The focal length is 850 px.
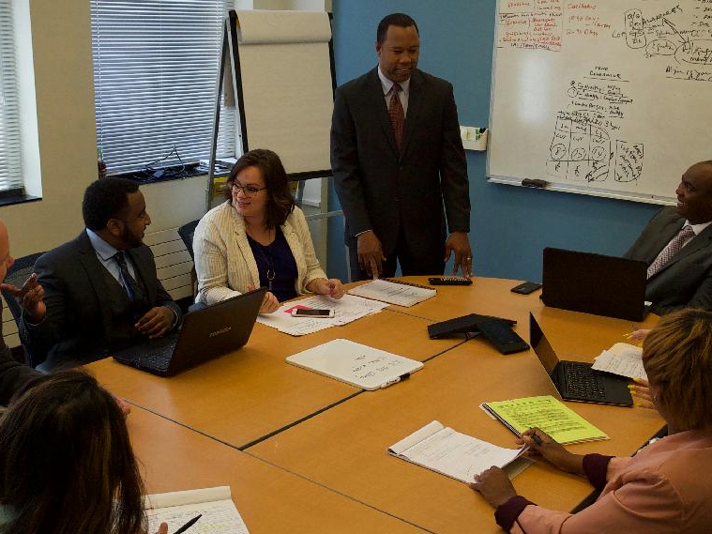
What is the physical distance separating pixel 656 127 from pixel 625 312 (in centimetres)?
160

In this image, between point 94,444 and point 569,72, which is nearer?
point 94,444

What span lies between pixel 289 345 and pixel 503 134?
2598 mm

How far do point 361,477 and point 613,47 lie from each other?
3.24 m

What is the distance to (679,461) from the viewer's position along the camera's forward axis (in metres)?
1.53

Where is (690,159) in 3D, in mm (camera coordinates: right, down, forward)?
(1651, -530, 4245)

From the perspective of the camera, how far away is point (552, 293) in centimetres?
321

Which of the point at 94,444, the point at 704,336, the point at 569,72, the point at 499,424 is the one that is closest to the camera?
the point at 94,444

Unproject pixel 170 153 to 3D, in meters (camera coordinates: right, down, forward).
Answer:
(-1.17, -0.71, 5.34)

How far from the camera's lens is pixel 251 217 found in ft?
10.5

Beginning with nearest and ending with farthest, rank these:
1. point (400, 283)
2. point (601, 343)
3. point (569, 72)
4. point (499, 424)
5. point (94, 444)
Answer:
point (94, 444) < point (499, 424) < point (601, 343) < point (400, 283) < point (569, 72)

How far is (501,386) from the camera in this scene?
2417 mm

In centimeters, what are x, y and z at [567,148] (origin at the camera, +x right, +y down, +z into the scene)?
(114, -64, 463)

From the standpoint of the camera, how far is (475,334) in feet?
9.28

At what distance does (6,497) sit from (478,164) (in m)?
4.11

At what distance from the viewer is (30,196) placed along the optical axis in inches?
174

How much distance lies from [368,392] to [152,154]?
3.33 m

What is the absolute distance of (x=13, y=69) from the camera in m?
4.34

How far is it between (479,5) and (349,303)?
2.40 metres

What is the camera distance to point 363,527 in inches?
65.9

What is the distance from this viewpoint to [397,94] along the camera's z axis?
389 centimetres

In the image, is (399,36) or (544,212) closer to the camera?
(399,36)

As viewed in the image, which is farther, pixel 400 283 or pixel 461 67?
pixel 461 67
